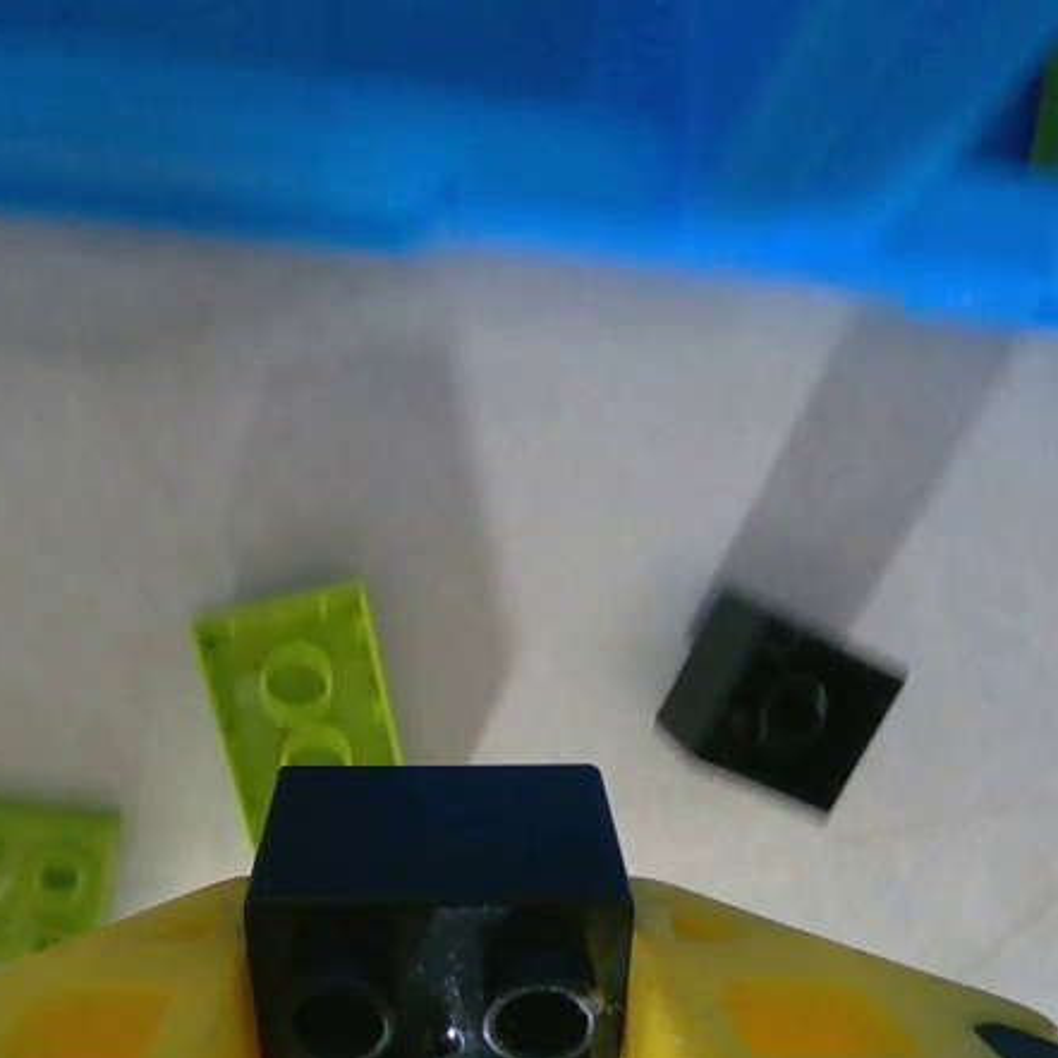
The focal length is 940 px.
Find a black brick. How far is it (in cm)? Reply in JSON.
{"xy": [434, 920], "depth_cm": 7.5}
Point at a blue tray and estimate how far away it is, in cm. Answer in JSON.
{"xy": [161, 144], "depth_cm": 10.9}
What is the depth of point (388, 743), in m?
0.175
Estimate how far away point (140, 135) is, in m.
0.108
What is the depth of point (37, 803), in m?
0.180
